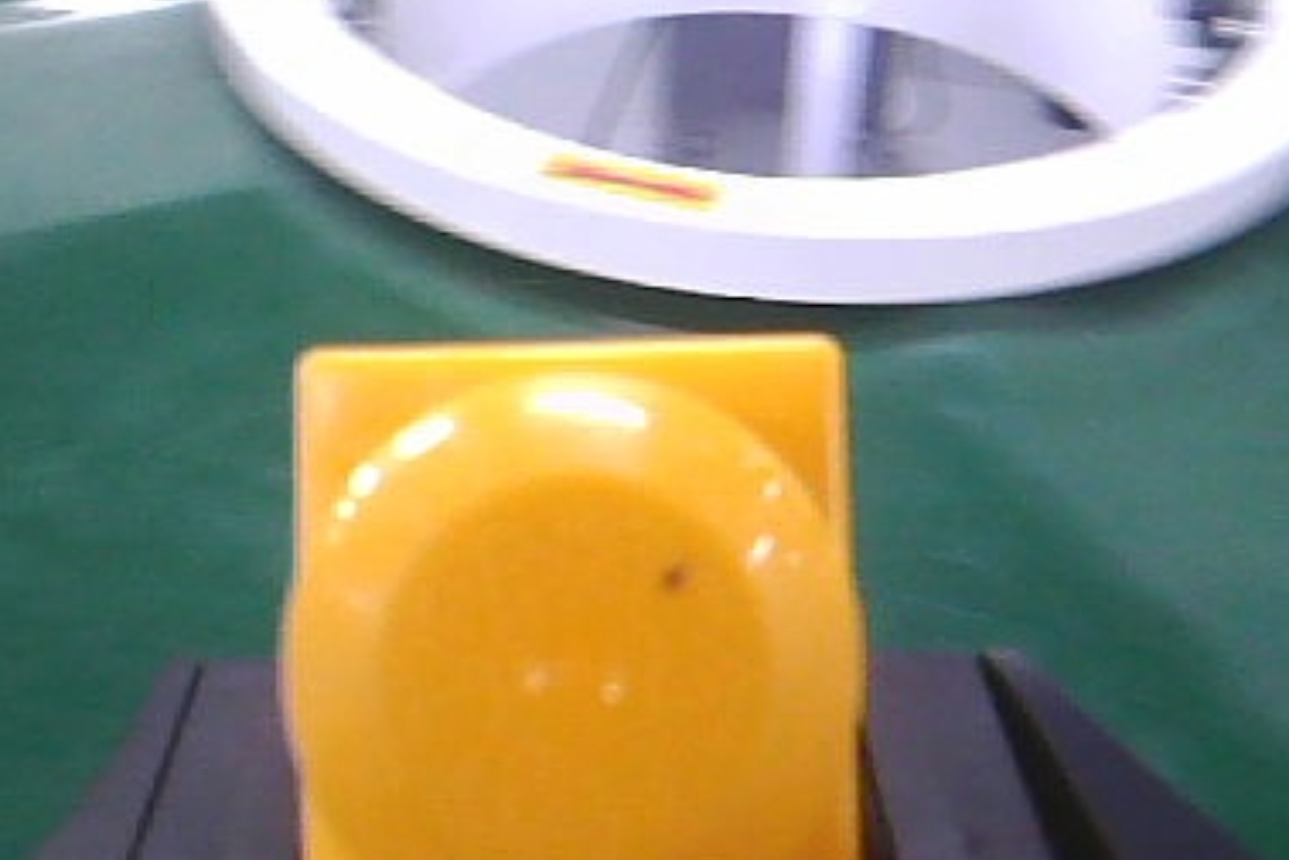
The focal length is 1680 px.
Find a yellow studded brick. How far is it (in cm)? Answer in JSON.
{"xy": [574, 697], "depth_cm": 9.1}
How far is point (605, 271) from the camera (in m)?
0.67
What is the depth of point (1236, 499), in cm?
59.4
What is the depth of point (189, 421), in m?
0.62
